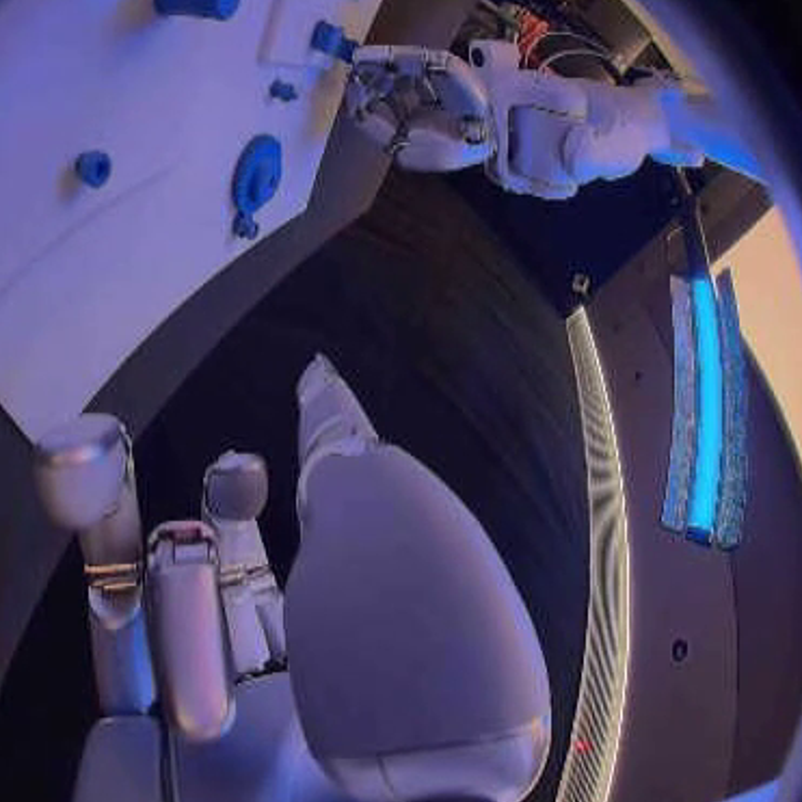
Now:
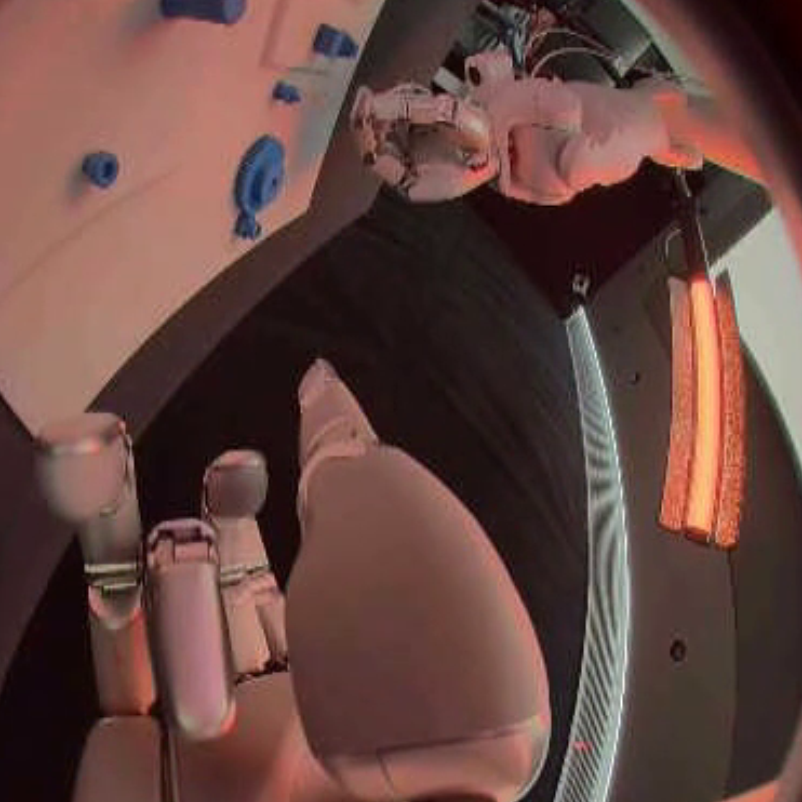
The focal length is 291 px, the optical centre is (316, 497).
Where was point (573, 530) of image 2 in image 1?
[574, 530]
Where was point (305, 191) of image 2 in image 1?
[304, 190]
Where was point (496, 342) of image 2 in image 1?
[495, 341]
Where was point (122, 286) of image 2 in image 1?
[119, 286]
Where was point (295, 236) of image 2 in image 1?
[293, 236]
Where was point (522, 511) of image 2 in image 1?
[522, 510]
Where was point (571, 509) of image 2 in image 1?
[572, 508]
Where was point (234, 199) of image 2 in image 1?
[231, 199]
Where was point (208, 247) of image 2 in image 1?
[206, 247]
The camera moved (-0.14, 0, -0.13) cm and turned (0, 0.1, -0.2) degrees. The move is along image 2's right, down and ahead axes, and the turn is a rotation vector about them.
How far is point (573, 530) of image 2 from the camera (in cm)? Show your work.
In image 1: (574, 530)
Lens distortion: too large to triangulate
Depth by eye ≈ 103.9 cm
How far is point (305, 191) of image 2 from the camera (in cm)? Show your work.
In image 1: (304, 190)
Lens distortion: small
With the camera's turn undone = (304, 190) rotated by (0, -0.1, 0.2) degrees = (305, 190)
Disparity in y = 190 - 191 = -1 px, too small to triangulate
Depth by eye ≈ 30.4 cm
